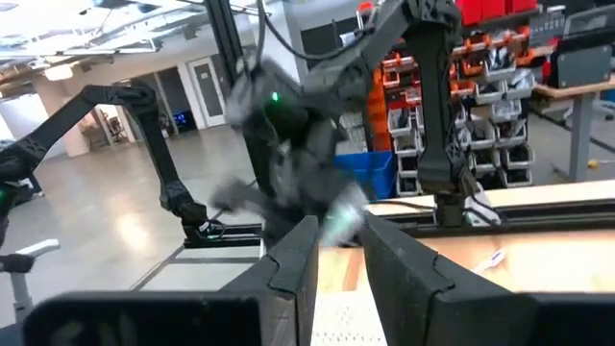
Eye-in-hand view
### What's the along-axis gap between the gripper tips and the white slotted tray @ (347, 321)?
Options: 25.5 centimeters | 11.8 centimeters | 5.4 centimeters
25.5 centimeters

### Looking at the image, how far left or right of the fingertips is the white slotted tray?
Options: left: 4.5 centimeters | right: 4.5 centimeters
right: 4.5 centimeters

### Looking through the gripper camera, what's the vertical distance between the gripper's aim line and the white slotted tray?
Options: down: 30.6 centimeters | up: 30.6 centimeters
down: 30.6 centimeters

